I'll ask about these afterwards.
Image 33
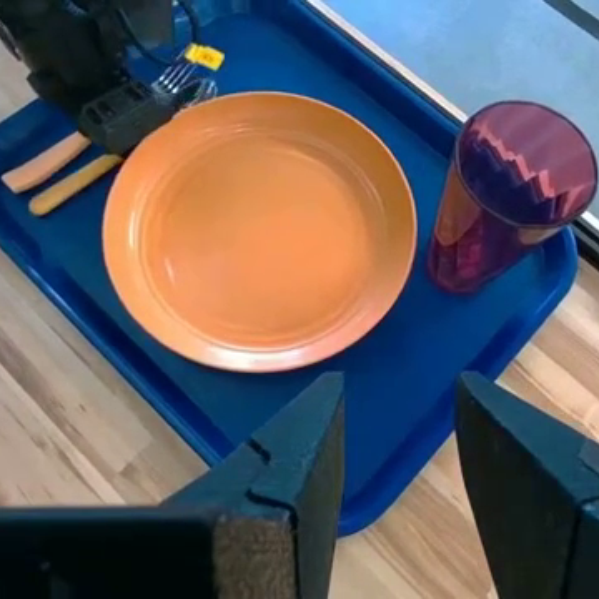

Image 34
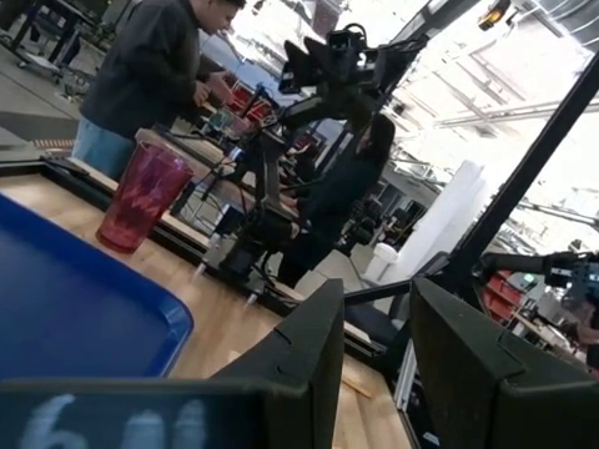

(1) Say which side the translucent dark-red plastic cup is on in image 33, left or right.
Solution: right
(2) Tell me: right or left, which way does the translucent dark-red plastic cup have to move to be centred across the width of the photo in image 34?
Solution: right
